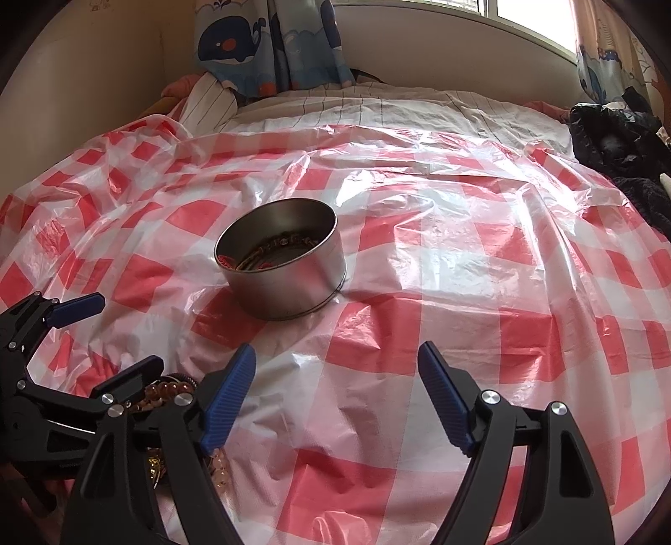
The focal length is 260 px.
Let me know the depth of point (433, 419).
12 cm.

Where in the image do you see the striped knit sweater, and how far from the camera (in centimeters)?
No striped knit sweater in view, so I can't say.

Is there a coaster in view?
No.

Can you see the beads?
Yes.

